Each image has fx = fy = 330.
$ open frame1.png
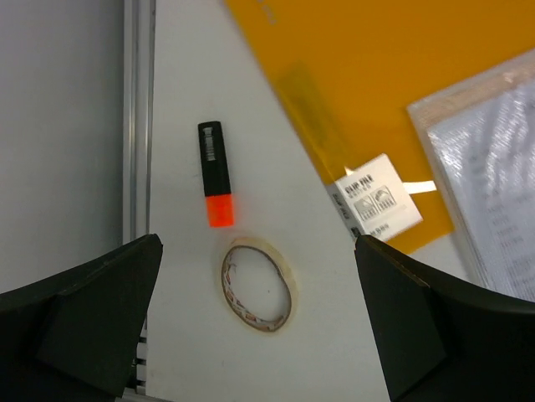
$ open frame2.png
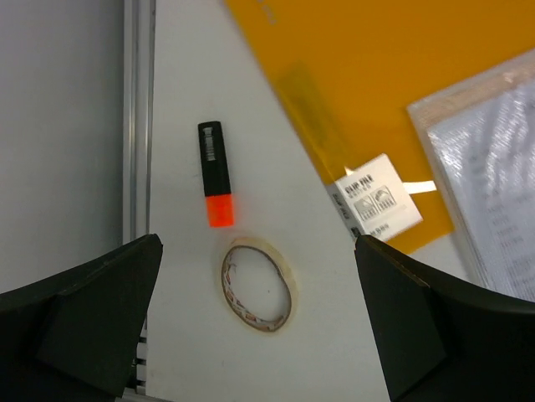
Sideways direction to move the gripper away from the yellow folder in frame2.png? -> left
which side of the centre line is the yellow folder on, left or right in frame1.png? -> right
